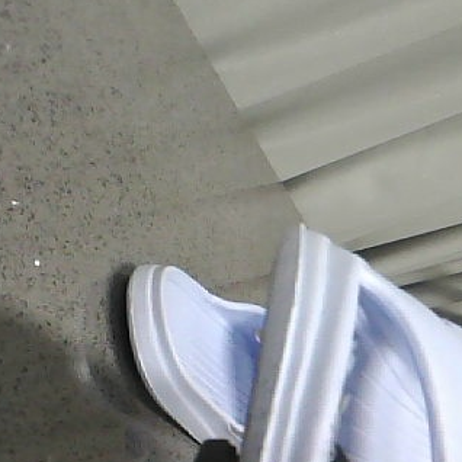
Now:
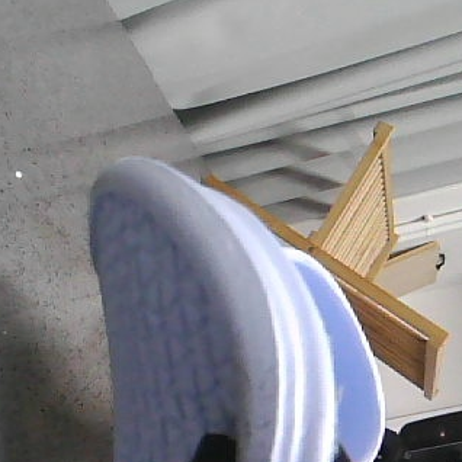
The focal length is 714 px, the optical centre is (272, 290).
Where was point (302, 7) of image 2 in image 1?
[452, 164]
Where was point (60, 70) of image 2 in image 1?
[234, 232]
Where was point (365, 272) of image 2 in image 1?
out of view
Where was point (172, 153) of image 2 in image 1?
hidden
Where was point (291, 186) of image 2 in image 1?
hidden
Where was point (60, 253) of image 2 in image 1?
hidden
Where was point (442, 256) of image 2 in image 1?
out of view
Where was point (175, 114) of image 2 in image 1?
hidden
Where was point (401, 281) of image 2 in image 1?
out of view
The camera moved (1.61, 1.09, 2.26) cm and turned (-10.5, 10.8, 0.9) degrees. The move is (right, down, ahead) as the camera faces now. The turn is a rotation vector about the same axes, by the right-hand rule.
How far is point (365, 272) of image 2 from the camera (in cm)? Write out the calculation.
Same point in image 1: out of view, so can't triangulate
Depth: about 135.1 cm
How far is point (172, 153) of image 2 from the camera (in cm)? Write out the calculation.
Same point in image 1: hidden, so can't triangulate
Depth: about 85.6 cm
